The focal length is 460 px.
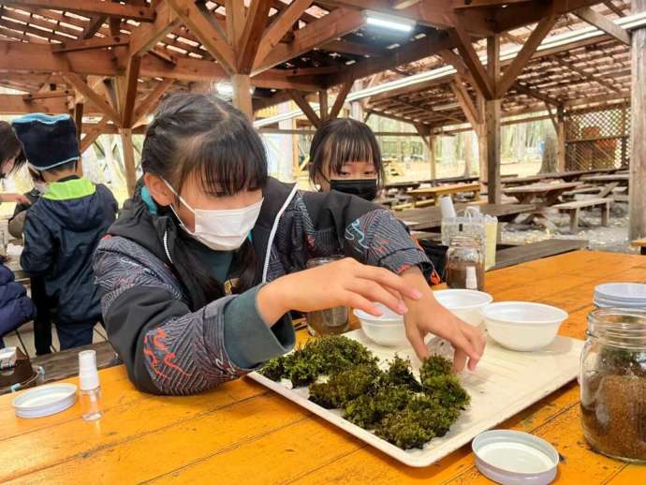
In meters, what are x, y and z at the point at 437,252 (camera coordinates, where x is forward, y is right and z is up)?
(2.08, 0.51, -0.04)

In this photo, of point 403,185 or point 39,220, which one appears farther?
point 403,185

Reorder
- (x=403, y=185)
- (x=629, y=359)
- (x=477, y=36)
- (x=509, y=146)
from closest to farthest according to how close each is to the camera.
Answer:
(x=629, y=359)
(x=477, y=36)
(x=403, y=185)
(x=509, y=146)

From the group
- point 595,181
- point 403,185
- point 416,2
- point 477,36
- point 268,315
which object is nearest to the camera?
point 268,315

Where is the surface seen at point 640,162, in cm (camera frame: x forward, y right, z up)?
(594, 407, 102)

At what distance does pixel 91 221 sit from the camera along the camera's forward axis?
258cm

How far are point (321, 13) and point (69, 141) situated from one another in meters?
5.15

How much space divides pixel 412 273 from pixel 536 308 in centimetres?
30

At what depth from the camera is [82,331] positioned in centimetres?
267

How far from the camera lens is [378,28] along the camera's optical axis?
5855 millimetres

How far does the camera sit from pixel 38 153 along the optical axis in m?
2.45

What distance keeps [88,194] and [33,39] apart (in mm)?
6717

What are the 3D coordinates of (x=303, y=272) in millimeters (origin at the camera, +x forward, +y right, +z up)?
(808, -33, -53)

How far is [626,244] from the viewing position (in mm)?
6301

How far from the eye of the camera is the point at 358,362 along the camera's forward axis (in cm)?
93

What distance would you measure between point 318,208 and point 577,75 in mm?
12153

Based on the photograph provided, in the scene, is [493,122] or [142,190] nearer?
[142,190]

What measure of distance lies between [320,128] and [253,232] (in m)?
1.12

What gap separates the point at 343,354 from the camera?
95 centimetres

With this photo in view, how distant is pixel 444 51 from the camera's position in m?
5.93

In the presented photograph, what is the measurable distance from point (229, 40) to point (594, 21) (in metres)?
4.27

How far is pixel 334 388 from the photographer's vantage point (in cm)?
81

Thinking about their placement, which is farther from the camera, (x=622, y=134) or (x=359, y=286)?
(x=622, y=134)
